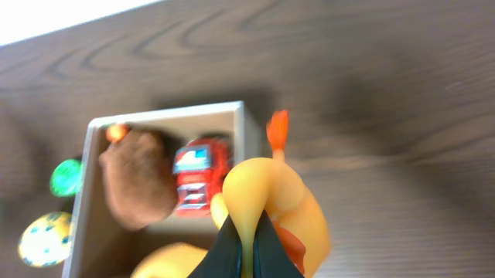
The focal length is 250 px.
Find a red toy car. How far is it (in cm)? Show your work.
Location: (202, 164)
Edges: (202, 138), (202, 216)
Apparent span = 216 - 138 = 78 px
Actual span ≈ 8.7 cm
Distance from the camera = focal length * actual span / apparent span = 250 * 8.7 / 78 = 27.9 cm
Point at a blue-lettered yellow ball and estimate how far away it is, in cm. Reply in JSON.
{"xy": [45, 245], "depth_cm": 31.7}
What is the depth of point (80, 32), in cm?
49.6
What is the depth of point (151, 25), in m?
0.450
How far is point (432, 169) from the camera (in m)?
0.280
